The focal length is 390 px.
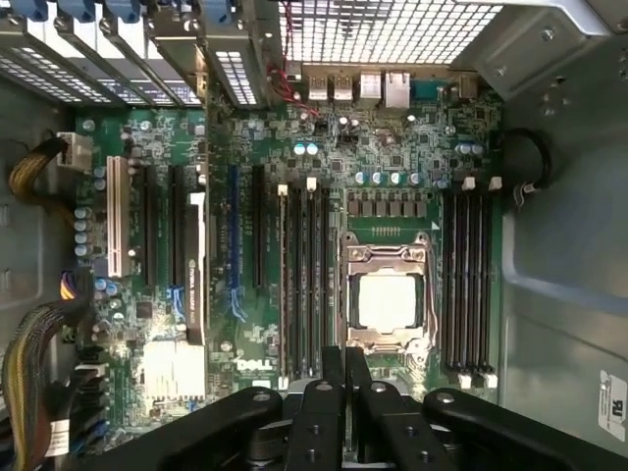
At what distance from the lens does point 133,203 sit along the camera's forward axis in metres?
0.285

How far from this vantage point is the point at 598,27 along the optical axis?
16.1 centimetres

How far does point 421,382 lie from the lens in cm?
29.8

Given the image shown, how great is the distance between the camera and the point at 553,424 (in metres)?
0.239

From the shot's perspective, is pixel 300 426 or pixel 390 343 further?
pixel 390 343

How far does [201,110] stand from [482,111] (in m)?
0.214

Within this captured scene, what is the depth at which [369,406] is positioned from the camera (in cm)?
9.8

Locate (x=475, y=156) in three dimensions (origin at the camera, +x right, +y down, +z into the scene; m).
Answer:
(0.125, -0.064, 0.296)

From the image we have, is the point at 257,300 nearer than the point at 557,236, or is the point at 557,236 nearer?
the point at 557,236

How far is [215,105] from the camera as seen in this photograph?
23.2 cm

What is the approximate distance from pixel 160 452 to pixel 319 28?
208mm

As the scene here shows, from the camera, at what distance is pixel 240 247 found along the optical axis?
290 mm

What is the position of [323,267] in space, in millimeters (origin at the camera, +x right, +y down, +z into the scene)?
(8, 20, 291)

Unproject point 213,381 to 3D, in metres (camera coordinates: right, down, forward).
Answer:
(-0.076, 0.107, 0.293)

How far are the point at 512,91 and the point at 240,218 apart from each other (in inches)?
7.88

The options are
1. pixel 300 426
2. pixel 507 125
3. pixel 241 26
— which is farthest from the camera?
pixel 507 125

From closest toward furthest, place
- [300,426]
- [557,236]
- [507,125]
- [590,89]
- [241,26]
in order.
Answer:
[300,426] < [241,26] < [590,89] < [557,236] < [507,125]

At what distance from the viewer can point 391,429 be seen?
0.278ft

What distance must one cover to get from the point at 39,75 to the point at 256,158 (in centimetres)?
13.9

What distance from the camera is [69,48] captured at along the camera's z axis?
0.631 feet

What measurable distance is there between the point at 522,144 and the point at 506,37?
92 millimetres

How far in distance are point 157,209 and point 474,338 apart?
261 mm

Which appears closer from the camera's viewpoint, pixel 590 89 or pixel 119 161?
pixel 590 89
